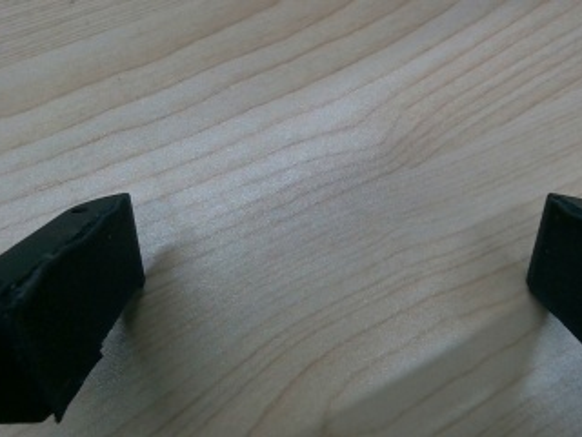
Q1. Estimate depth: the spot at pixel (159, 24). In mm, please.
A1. 130 millimeters from the camera.

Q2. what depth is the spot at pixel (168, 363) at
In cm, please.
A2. Approximately 9.2 centimeters.

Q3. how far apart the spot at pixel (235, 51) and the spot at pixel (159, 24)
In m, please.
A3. ~0.028 meters

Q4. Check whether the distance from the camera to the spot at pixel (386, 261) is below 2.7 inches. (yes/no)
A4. no

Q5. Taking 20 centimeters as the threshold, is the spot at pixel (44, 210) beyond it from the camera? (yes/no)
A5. no

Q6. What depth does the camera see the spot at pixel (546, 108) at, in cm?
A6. 11.5 centimeters.

